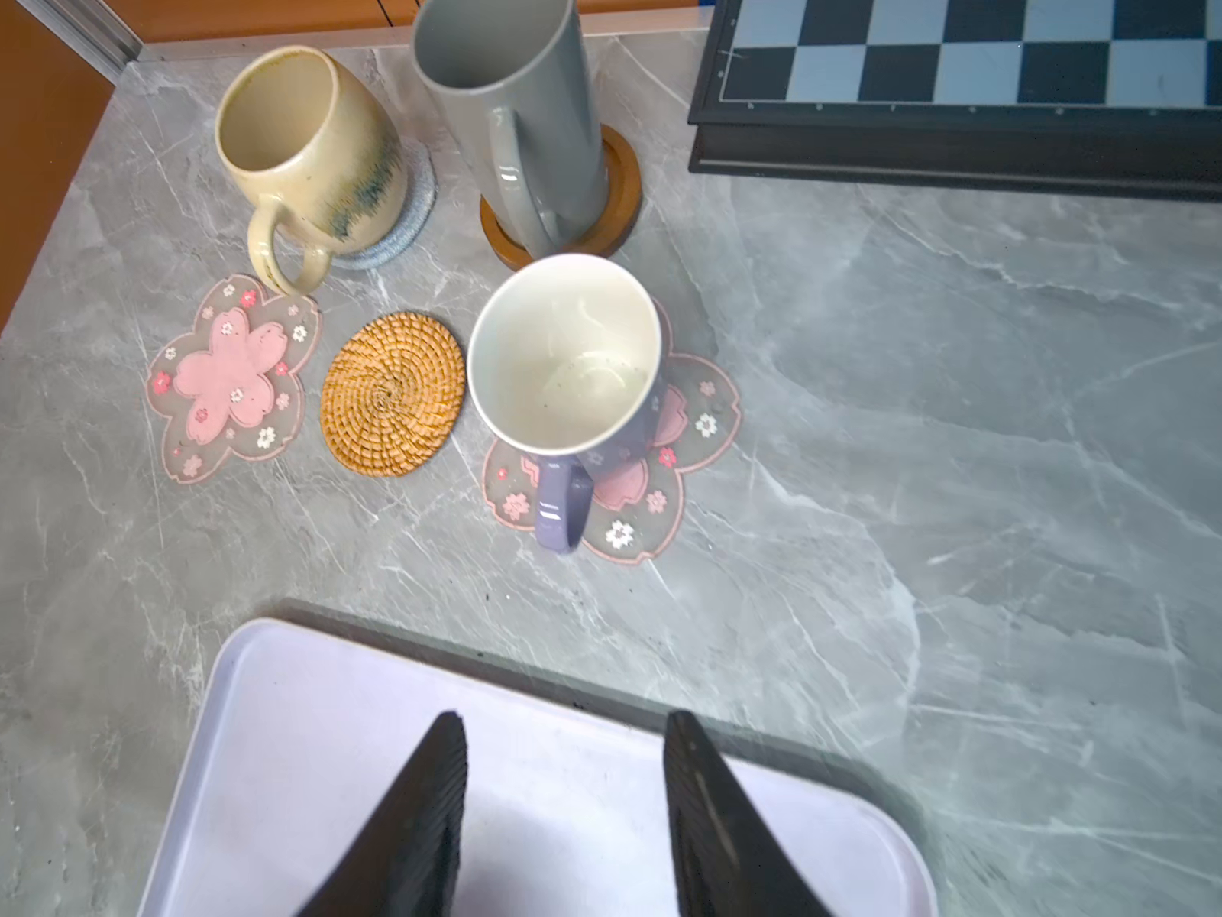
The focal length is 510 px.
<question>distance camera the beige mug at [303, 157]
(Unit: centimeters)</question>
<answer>Roughly 28.6 centimeters from the viewpoint.</answer>
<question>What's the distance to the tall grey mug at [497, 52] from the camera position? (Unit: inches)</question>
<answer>Roughly 10.5 inches.</answer>
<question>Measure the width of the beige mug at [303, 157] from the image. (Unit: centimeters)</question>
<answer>Probably around 9.7 centimeters.</answer>
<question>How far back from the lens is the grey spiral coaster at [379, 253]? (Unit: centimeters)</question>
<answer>Maybe 37.1 centimeters.</answer>
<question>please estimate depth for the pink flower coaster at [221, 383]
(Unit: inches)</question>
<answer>It's 15.1 inches away.</answer>
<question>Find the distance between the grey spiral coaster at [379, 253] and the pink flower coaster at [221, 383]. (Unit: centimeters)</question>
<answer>Straight line: 15.0 centimeters.</answer>
